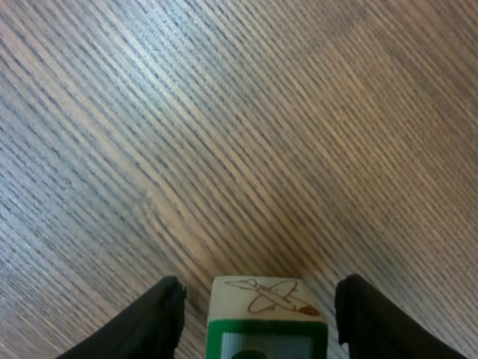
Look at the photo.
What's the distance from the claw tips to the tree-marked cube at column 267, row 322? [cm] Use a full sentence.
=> Right now, the tree-marked cube at column 267, row 322 is 2 centimetres from the gripper tips.
